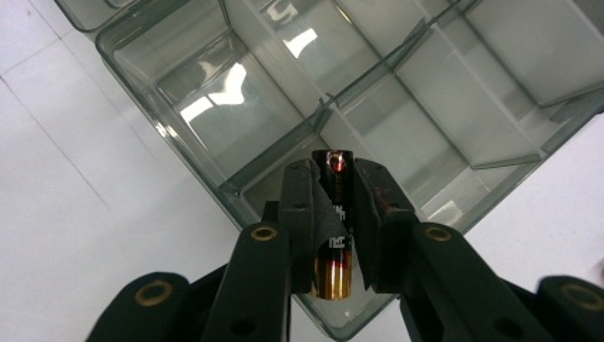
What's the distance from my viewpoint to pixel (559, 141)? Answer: 11.1 centimetres
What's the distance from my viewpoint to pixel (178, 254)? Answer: 13.7 centimetres
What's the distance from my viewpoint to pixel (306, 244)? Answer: 7.3 centimetres
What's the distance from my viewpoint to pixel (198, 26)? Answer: 14.3 centimetres
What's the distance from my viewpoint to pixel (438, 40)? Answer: 11.2 centimetres
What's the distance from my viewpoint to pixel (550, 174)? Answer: 15.5 centimetres
